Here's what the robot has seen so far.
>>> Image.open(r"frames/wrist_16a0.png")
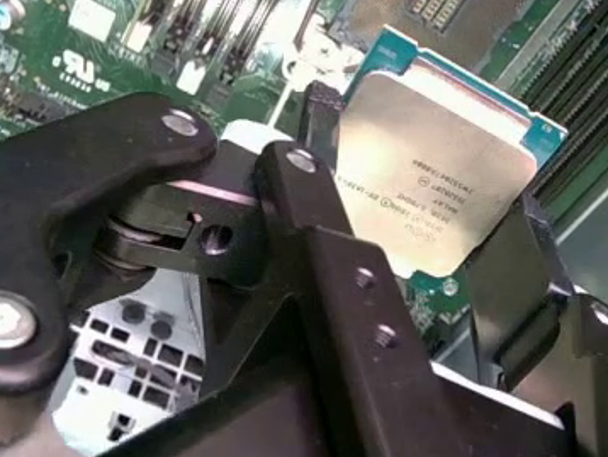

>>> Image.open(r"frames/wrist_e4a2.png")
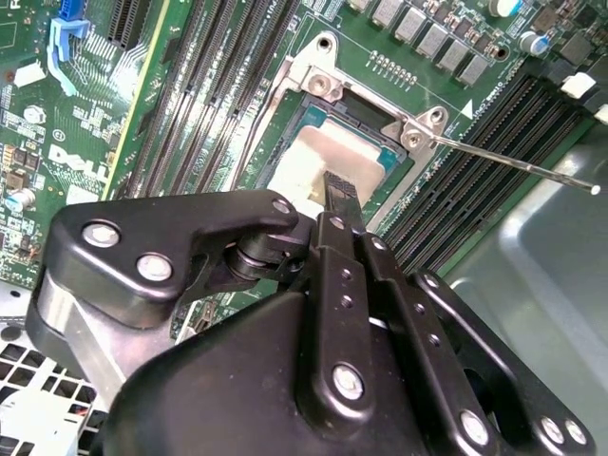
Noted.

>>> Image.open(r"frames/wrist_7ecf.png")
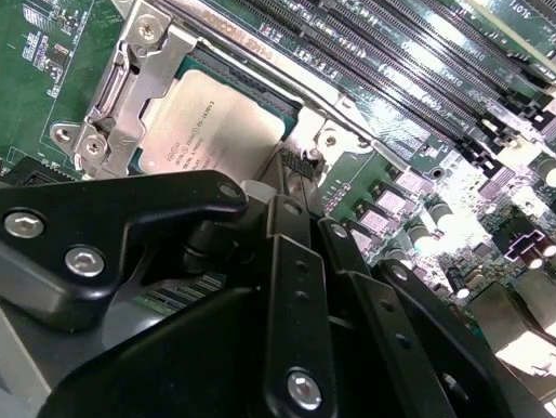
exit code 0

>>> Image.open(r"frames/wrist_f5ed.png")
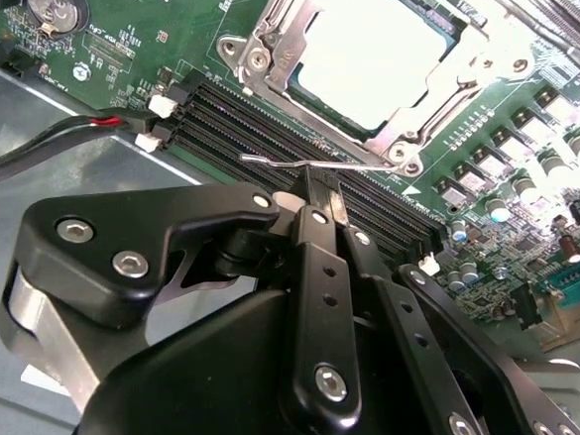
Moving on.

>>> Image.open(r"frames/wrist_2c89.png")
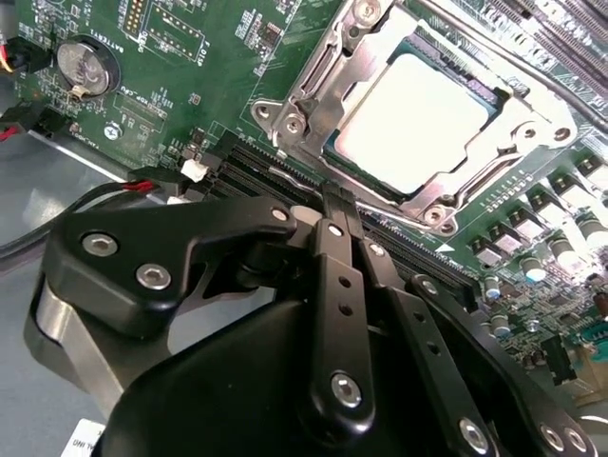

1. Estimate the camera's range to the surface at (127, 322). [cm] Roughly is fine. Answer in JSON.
{"estimate_cm": 7}
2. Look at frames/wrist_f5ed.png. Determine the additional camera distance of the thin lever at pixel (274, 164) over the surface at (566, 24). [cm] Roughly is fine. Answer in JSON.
{"estimate_cm": 5}
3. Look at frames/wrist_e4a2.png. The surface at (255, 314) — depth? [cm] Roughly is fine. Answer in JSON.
{"estimate_cm": 8}
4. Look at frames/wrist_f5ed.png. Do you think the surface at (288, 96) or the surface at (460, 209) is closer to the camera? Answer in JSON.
{"estimate": "surface at (288, 96)"}
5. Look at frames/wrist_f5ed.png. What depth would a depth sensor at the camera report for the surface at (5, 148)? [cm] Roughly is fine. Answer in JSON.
{"estimate_cm": 15}
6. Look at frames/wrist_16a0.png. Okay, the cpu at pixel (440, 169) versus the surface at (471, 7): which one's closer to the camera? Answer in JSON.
{"estimate": "cpu at pixel (440, 169)"}
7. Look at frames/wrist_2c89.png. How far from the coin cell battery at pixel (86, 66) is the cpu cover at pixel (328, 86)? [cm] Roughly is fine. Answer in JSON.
{"estimate_cm": 9}
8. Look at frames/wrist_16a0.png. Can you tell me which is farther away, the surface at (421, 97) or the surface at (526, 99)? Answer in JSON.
{"estimate": "surface at (526, 99)"}
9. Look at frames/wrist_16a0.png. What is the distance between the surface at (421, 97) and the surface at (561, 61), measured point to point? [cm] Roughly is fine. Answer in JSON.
{"estimate_cm": 11}
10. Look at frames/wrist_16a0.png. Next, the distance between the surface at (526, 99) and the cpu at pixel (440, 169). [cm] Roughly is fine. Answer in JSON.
{"estimate_cm": 10}
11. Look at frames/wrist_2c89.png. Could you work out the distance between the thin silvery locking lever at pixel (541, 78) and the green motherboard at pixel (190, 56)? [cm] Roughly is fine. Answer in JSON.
{"estimate_cm": 12}
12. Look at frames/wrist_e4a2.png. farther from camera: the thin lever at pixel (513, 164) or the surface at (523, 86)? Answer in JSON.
{"estimate": "surface at (523, 86)"}
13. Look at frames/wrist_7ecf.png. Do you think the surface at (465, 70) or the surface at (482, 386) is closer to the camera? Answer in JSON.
{"estimate": "surface at (482, 386)"}
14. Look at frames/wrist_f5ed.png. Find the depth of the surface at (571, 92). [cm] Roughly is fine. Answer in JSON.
{"estimate_cm": 15}
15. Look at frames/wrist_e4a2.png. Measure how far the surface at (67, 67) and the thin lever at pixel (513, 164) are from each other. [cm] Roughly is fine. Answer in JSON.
{"estimate_cm": 17}
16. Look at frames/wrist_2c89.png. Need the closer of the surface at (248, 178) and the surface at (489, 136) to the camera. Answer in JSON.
{"estimate": "surface at (489, 136)"}
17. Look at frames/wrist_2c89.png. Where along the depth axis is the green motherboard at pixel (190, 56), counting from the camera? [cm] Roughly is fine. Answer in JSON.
{"estimate_cm": 14}
